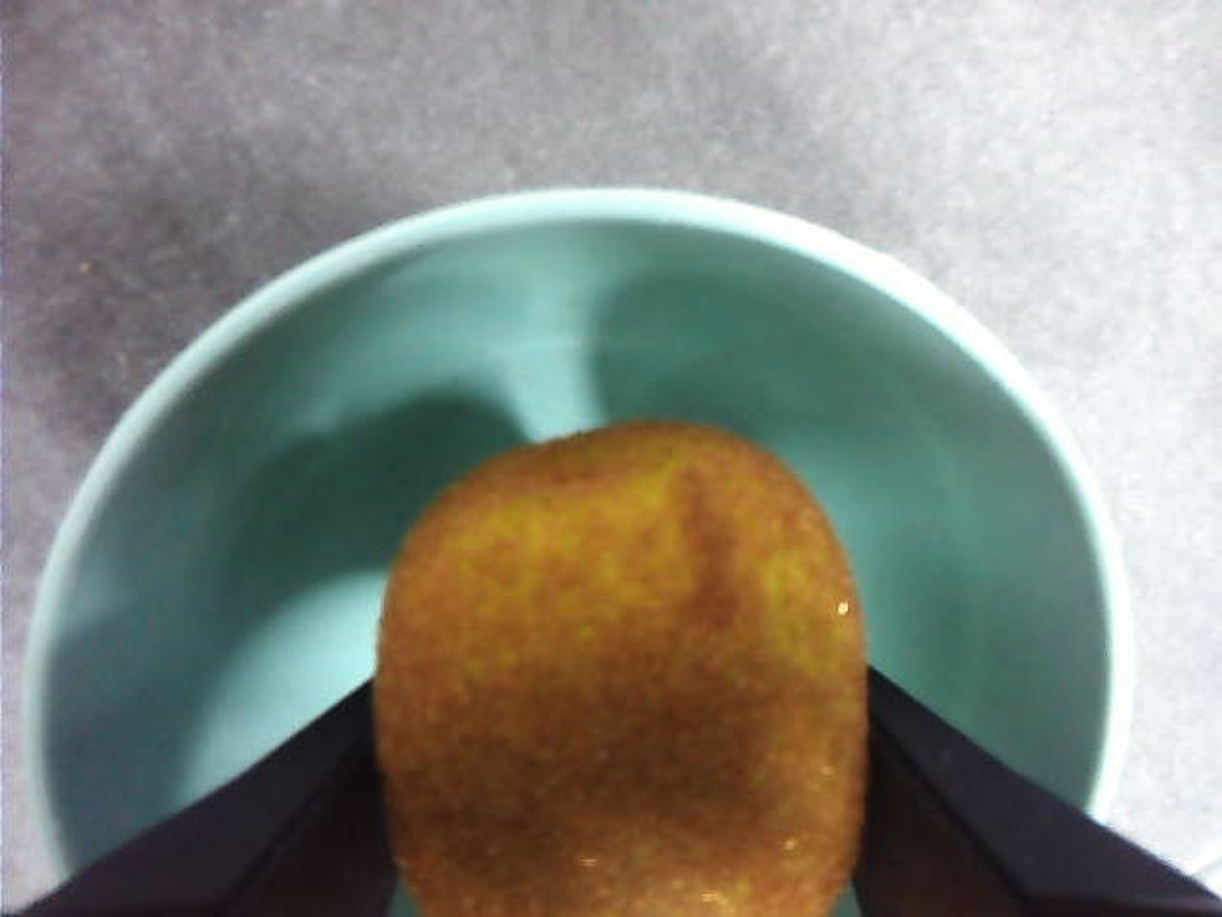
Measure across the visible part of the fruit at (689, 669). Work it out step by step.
True span ≈ 5.1 cm
Endpoints: (379, 669), (863, 669)
Span in the image = 863 - 379 = 484 px
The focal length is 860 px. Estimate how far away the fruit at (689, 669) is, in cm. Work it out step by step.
Depth = focal length · true span / span in the image = 860 · 5.1 / 484 = 9.1 cm
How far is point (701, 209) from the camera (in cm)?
8.7
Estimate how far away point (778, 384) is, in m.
0.129
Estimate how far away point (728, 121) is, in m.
0.137
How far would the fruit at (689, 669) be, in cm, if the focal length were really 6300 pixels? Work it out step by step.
Depth = focal length · true span / span in the image = 6300 · 5.1 / 484 = 66.4 cm
